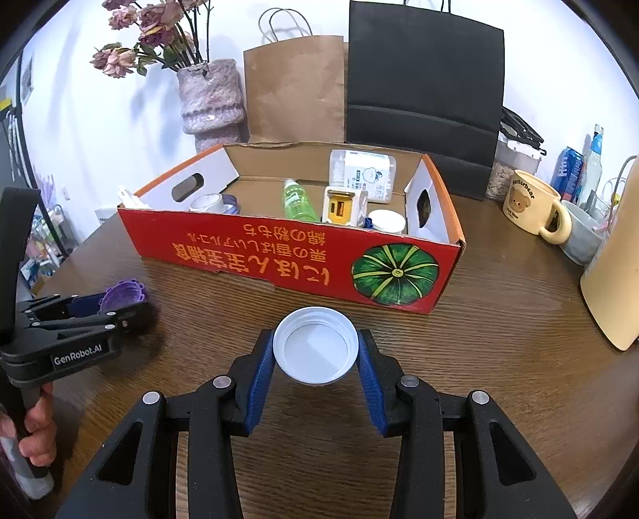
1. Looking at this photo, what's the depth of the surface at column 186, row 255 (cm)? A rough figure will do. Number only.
21
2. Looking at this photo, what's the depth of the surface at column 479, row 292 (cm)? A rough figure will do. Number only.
19
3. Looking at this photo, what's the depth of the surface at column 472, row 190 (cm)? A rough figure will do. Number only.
34
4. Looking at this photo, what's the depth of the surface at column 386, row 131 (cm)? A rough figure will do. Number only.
32
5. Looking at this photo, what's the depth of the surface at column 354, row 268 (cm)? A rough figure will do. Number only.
16
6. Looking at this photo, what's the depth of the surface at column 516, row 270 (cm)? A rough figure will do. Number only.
21
